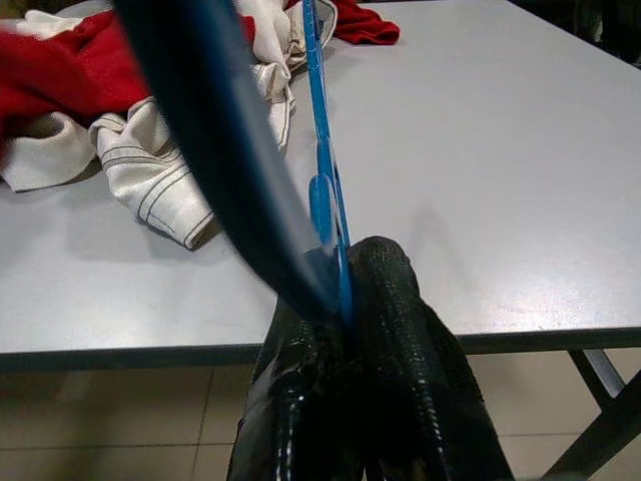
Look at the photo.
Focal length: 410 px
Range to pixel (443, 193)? 269 millimeters
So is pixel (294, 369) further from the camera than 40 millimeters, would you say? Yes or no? yes
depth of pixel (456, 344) 65 millimeters
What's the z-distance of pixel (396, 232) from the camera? 241 millimeters
